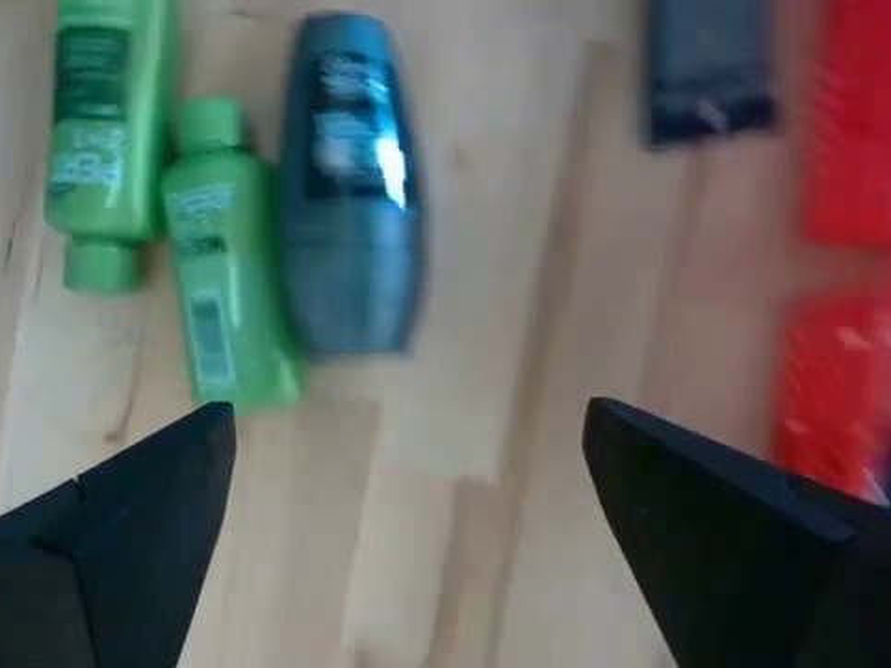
- What's the range from the camera to the green bottle near (247, 364)?
(a) 10.3 cm
(b) 18.8 cm
- b
- Check: the green bottle near (247, 364) lies to the left of the end effector?
(a) No
(b) Yes
- b
